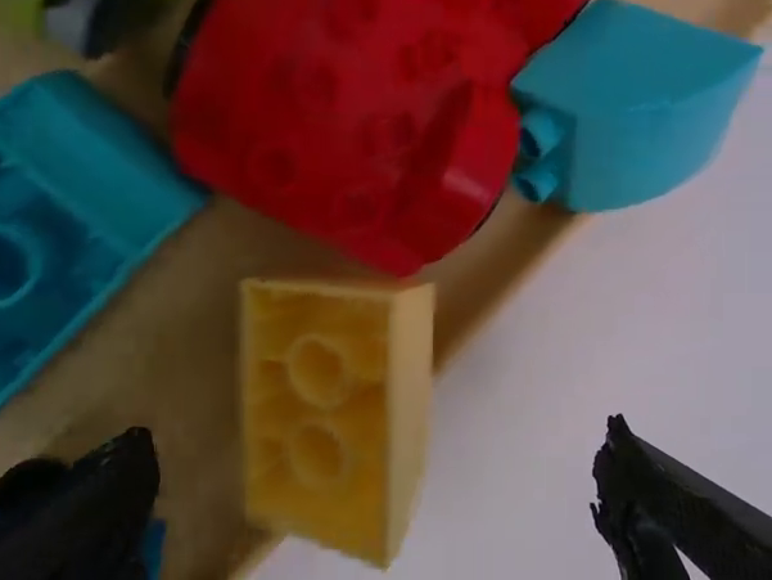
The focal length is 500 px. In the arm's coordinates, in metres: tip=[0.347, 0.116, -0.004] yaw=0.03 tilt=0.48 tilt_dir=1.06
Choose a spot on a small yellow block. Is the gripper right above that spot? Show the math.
Small yellow block: at (324, 418)
Spot straight below the gripper: (374, 458)
Offset right in the picture ~ -0.010 m
Offset up in the picture ~ 0.010 m
Picture right, in the arm's axes = (cos(yaw), sin(yaw)) = (cos(0.03), sin(0.03)) = (1.000, 0.030)
Picture up, in the arm's axes = (-sin(yaw), cos(yaw)) = (-0.030, 1.000)
Move = offset right * picture right + offset up * picture up = -0.010 * (1.000, 0.030) + 0.010 * (-0.030, 1.000) = (-0.010, 0.010) m
New position = tip + move = (0.347, 0.116) + (-0.010, 0.010) = (0.337, 0.126) m
Length of the move = sqrt((-0.010)**2 + 0.010**2) = 0.014 m
Lined up (within 0.02 m)? 0.014 < 0.02, so yes
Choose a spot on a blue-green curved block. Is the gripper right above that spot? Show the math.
Blue-green curved block: at (657, 106)
Spot straight below the gripper: (374, 458)
Offset right in the picture ~ 0.048 m
Offset up in the picture ~ 0.065 m
Picture right, in the arm's axes = (cos(yaw), sin(yaw)) = (cos(0.03), sin(0.03)) = (1.000, 0.030)
Picture up, in the arm's axes = (-sin(yaw), cos(yaw)) = (-0.030, 1.000)
Move = offset right * picture right + offset up * picture up = 0.048 * (1.000, 0.030) + 0.065 * (-0.030, 1.000) = (0.046, 0.066) m
New position = tip + move = (0.347, 0.116) + (0.046, 0.066) = (0.393, 0.182) m
Length of the move = sqrt(0.046**2 + 0.066**2) = 0.080 m
Lined up (within 0.02 m)? 0.080 >= 0.02, so no
